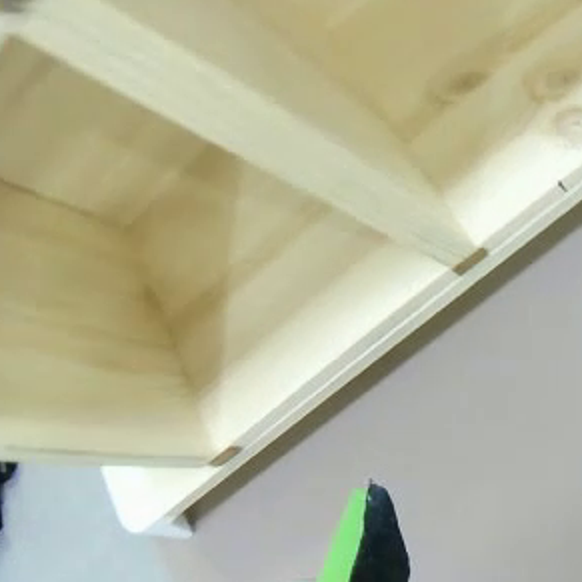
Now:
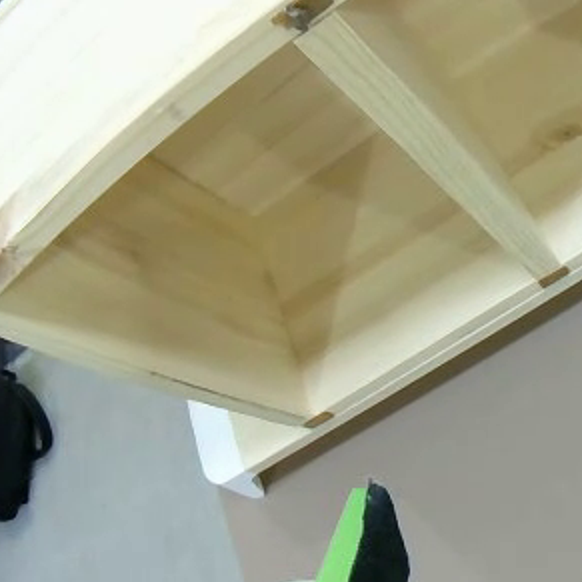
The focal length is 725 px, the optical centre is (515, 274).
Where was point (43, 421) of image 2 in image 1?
hidden
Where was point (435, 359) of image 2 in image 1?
[343, 372]
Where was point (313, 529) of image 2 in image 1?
[247, 568]
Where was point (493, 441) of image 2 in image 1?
[427, 454]
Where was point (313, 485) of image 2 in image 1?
[239, 519]
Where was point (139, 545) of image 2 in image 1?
[114, 557]
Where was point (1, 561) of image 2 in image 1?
out of view
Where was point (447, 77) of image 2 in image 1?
[320, 32]
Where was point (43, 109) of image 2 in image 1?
out of view
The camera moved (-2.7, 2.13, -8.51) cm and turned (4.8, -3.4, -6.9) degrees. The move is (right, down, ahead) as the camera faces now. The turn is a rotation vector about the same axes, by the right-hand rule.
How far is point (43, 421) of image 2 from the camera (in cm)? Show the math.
Same point in image 1: hidden, so can't triangulate
Estimated depth ≈ 195.2 cm
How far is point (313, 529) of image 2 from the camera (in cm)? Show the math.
Same point in image 1: (247, 568)
Lens distortion: too large to triangulate
Estimated depth ≈ 53.8 cm
